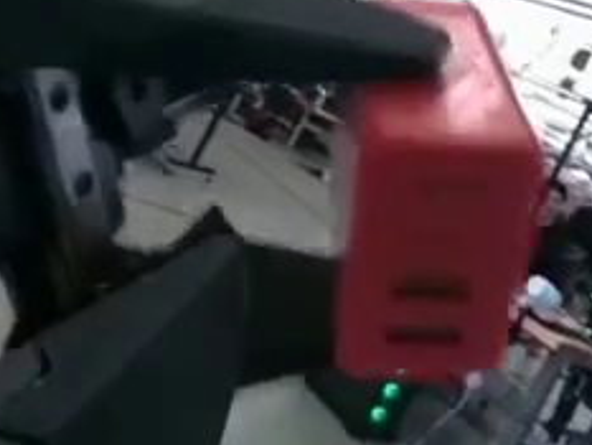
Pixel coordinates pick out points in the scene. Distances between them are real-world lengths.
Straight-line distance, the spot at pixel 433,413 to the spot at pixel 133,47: one hundred forty-seven inches.
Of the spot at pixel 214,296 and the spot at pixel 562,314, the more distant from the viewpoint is the spot at pixel 562,314.
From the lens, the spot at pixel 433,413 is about one hundred forty-six inches away.
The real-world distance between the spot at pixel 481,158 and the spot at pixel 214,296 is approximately two inches.
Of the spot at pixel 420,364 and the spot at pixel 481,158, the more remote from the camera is the spot at pixel 420,364.
